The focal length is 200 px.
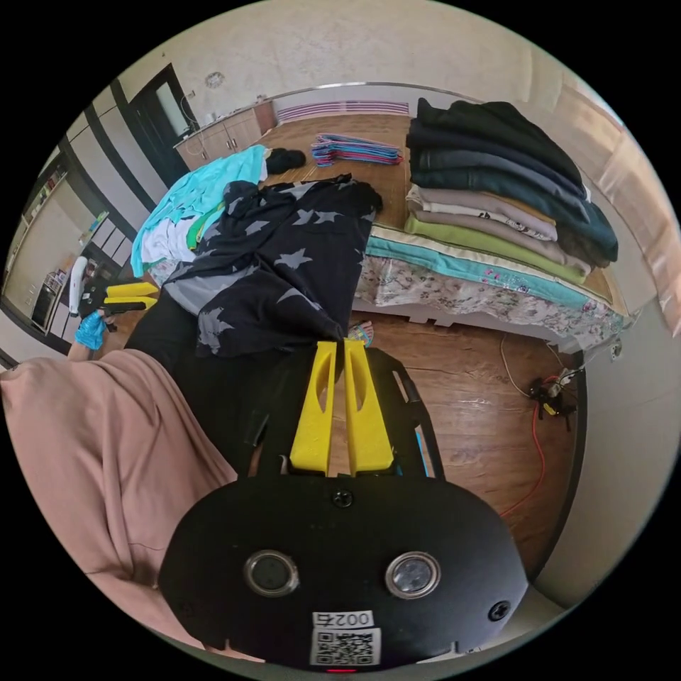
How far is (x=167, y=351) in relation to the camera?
0.314m

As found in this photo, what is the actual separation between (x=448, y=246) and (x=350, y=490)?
2.034 feet

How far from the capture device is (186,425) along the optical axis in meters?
0.220

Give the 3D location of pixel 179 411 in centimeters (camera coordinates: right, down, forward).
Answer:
(-24.4, 10.3, 22.4)

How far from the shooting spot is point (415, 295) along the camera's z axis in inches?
27.33

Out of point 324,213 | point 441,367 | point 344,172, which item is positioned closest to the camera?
point 324,213

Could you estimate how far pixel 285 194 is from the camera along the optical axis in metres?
0.546

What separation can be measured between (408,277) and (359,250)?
0.221 metres

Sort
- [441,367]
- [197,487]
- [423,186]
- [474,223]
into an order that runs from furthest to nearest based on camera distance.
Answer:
[441,367] > [474,223] > [423,186] > [197,487]

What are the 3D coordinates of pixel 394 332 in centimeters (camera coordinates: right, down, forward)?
(27.5, -5.5, 104.8)

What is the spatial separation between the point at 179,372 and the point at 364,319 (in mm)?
913

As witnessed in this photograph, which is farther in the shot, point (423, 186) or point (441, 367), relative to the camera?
point (441, 367)

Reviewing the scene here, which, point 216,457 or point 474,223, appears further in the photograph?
point 474,223

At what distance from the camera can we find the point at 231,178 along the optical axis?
0.601 meters

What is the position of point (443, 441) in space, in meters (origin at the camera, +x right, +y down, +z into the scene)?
(0.494, 0.489, 0.837)

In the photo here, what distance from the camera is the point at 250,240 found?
49.6 cm

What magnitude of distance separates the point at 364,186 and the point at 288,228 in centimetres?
29.1

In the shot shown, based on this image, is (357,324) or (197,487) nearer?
(197,487)

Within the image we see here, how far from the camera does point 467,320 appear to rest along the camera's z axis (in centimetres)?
88.1

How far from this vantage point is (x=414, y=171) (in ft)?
1.001

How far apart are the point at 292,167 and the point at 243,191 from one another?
1.177 ft

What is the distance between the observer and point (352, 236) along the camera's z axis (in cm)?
46.6

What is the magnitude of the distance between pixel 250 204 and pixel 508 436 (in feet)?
5.267
